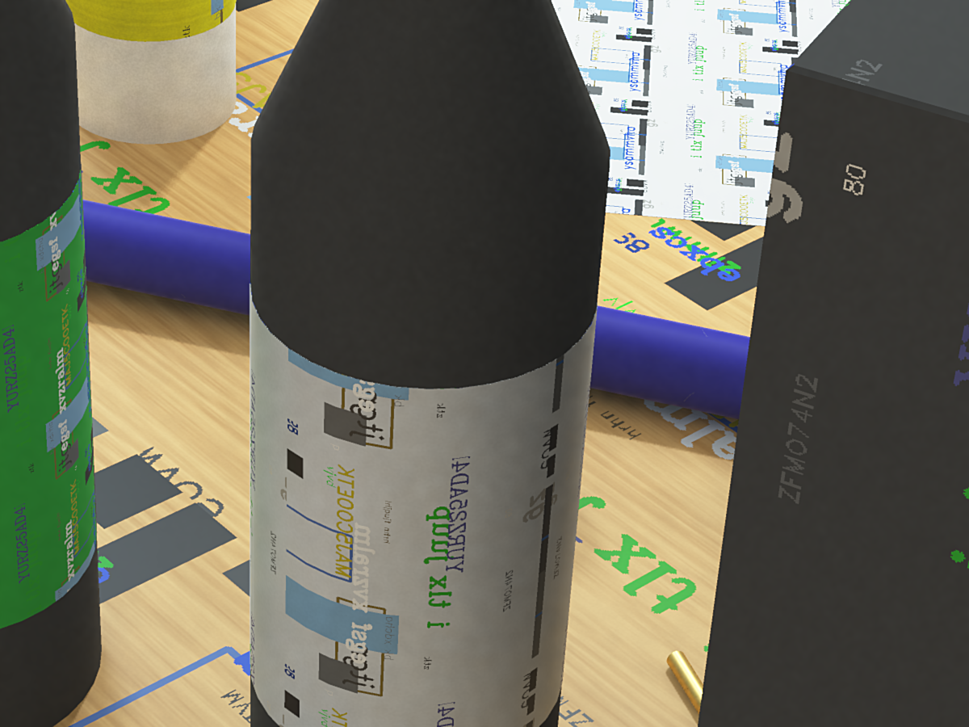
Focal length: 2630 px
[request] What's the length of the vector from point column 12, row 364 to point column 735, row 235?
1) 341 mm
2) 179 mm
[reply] 1)
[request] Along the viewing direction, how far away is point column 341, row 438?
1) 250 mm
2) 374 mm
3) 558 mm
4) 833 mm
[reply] 3)
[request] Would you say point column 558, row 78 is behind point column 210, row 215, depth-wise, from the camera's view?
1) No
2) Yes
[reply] 1)
